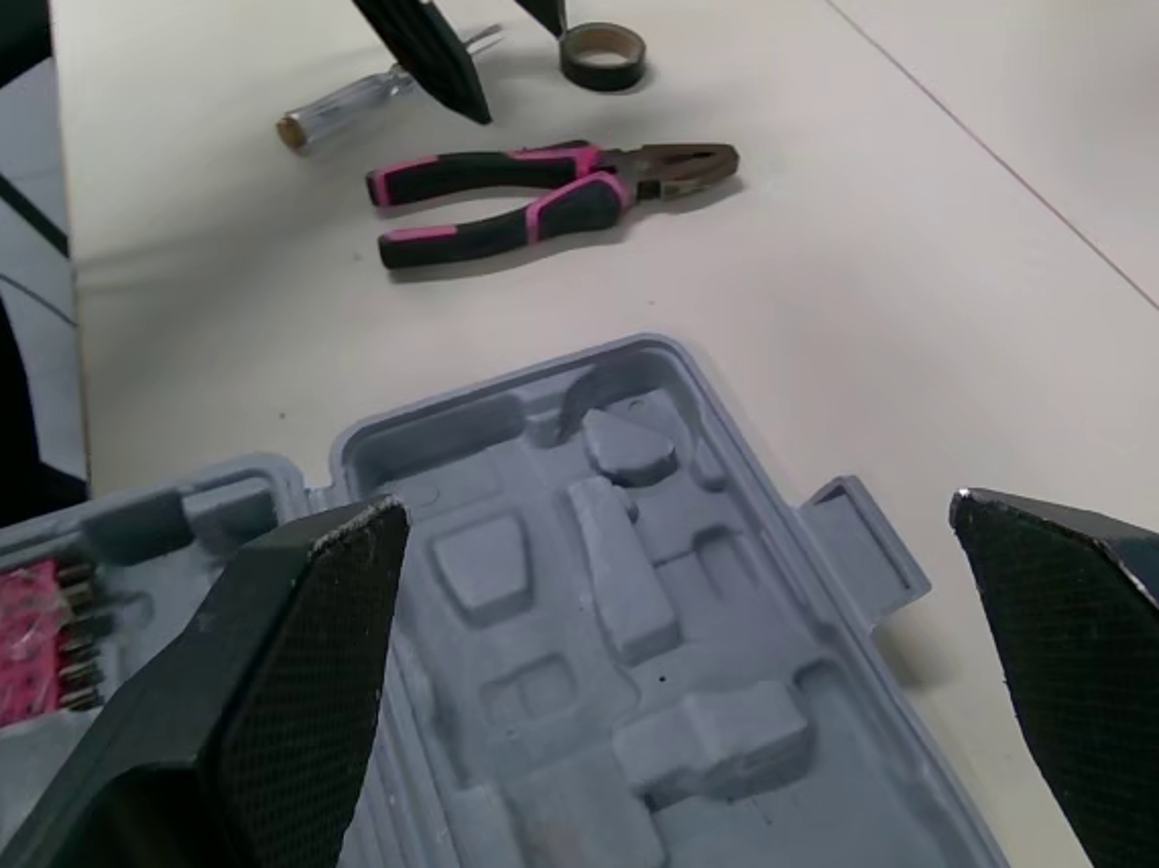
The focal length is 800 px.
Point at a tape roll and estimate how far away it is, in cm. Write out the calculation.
Pixel: (586, 45)
Opposite edges: (560, 56), (645, 56)
Size in the image = 645 - 560 = 85 px
Physical size ≈ 4.0 cm
Depth = focal length × physical size / size in the image = 800 × 4.0 / 85 = 37.6 cm
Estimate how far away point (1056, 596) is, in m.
0.080
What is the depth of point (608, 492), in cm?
23.9
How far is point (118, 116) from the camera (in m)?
0.360
